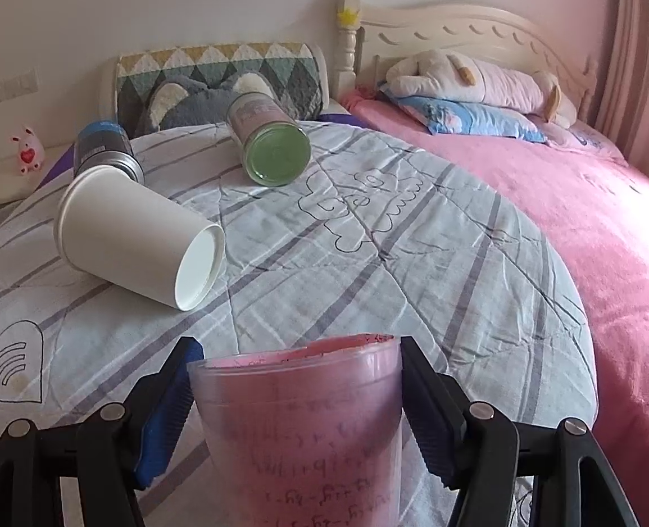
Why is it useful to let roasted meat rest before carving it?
Resting helps the meat keep more of its juices when it is cut.
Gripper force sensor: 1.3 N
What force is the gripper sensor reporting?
1.3 N
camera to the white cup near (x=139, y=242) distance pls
16.1 cm
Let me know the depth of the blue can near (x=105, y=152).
22.5 cm
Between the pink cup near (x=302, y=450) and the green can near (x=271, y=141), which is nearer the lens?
the pink cup
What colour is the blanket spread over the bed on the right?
Pink
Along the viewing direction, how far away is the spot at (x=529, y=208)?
66.6 cm
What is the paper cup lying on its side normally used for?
Holding drinks
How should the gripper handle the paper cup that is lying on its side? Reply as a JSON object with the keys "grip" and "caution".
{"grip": "close gently around the sides", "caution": "squeezing too hard may crush it, and it could roll if nudged"}
